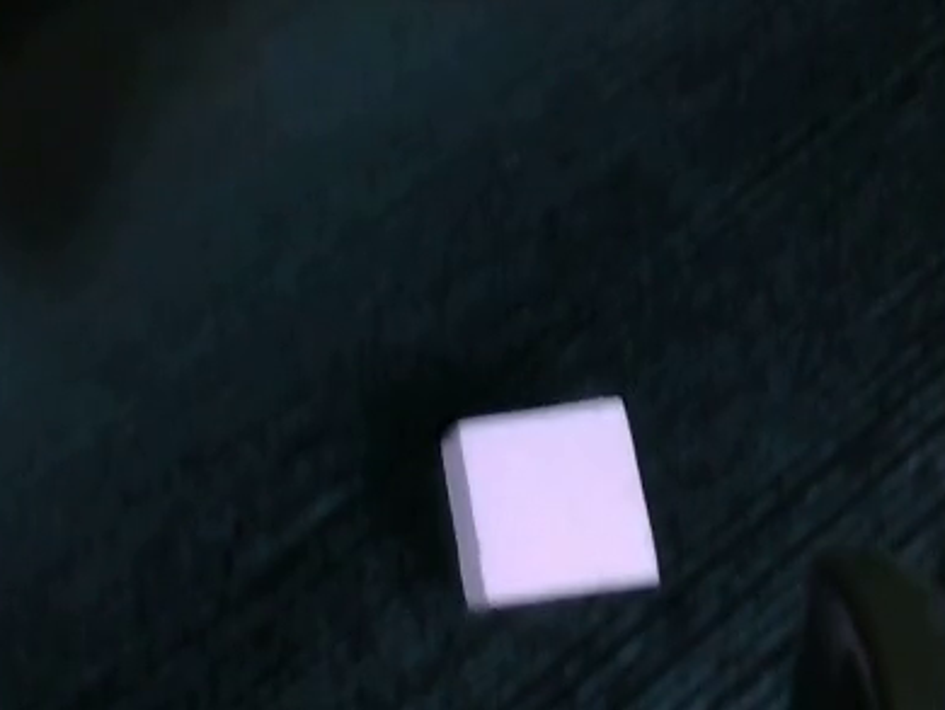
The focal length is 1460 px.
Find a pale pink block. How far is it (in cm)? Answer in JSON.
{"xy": [551, 502], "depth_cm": 29.0}
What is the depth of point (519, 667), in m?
0.318
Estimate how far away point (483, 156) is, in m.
0.349
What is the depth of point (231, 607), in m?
0.320
